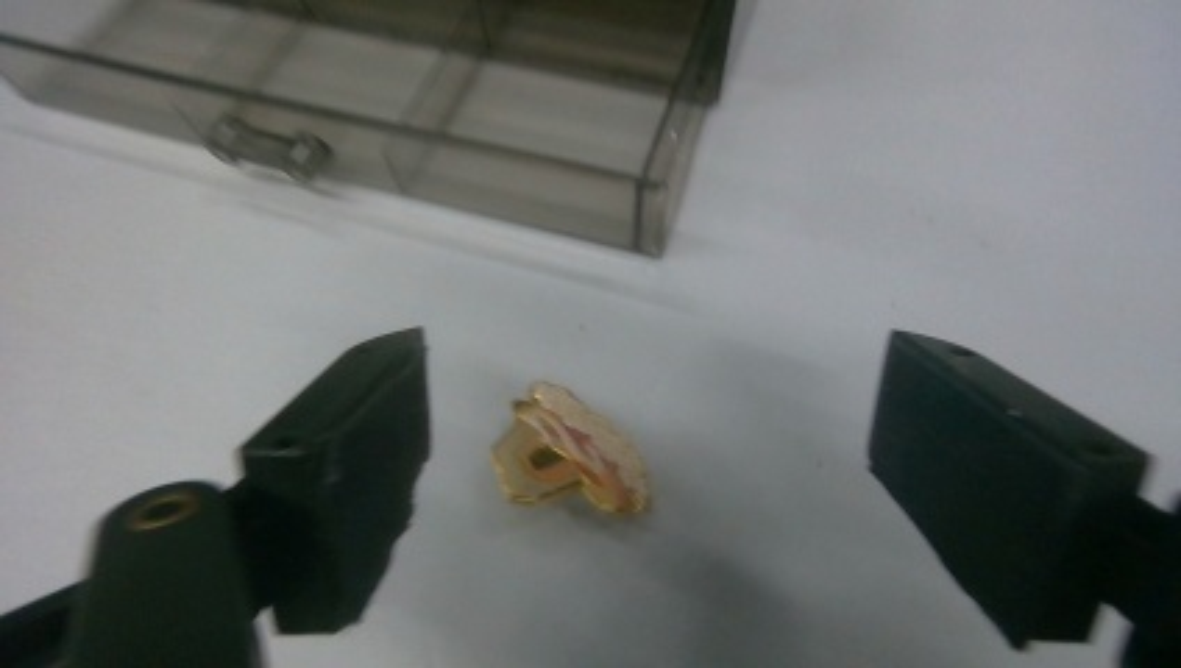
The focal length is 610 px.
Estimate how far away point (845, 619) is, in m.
0.124
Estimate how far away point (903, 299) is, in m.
0.159
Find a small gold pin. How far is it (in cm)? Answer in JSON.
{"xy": [564, 452], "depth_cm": 13.2}
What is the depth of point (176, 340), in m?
0.161
